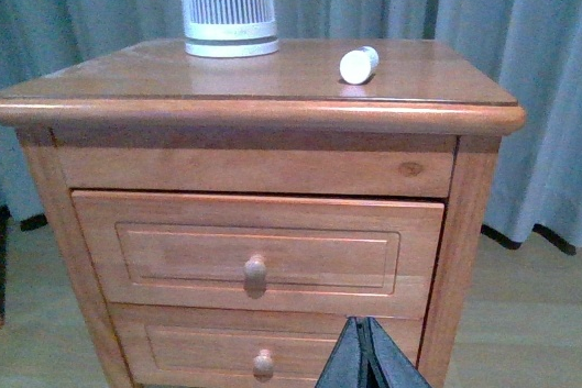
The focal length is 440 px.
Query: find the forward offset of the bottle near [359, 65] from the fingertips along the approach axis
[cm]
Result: Roughly 35.6 cm
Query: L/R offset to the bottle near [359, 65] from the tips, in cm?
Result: Right 2.5 cm
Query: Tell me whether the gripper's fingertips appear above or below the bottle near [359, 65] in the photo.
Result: Below
